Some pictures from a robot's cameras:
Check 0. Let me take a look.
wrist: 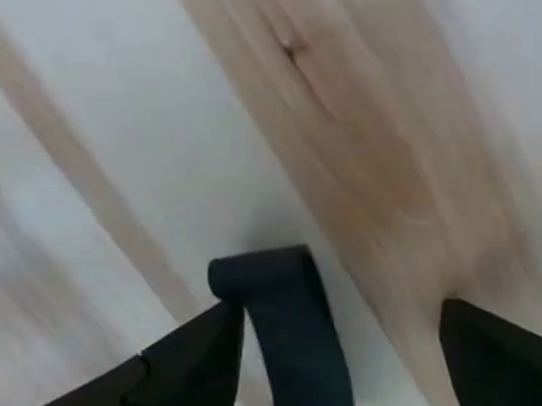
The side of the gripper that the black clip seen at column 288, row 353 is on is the left.
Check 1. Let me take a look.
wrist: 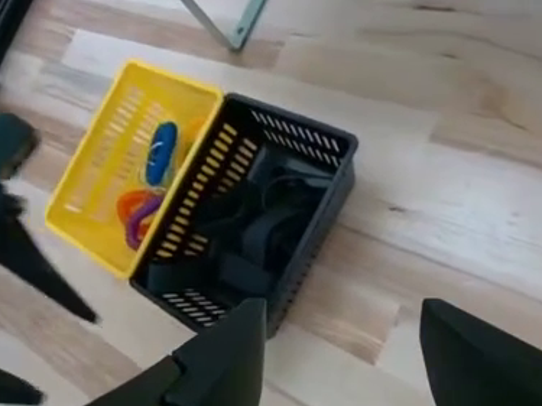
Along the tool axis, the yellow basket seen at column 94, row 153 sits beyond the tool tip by 29.5 cm.
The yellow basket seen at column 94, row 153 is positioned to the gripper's left.
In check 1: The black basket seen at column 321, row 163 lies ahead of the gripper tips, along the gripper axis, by 25.1 cm.
